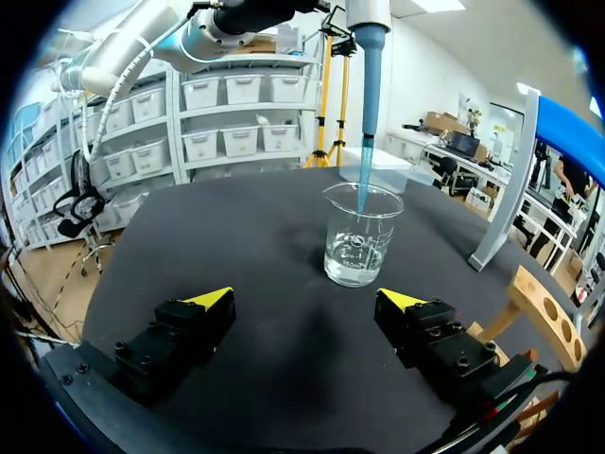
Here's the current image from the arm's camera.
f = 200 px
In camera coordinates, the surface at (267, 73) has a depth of 1.50 meters.
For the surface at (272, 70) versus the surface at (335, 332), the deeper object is the surface at (272, 70).
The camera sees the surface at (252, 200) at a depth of 0.32 meters.
